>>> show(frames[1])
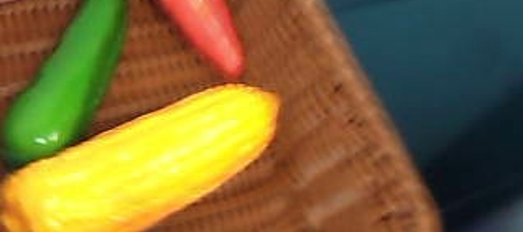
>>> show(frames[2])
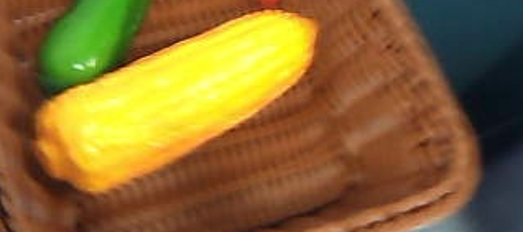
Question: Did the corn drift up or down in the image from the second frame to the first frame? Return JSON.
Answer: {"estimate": "down"}

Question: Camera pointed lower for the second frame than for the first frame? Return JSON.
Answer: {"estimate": "yes"}

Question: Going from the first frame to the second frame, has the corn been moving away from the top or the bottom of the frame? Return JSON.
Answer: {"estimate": "the bottom"}

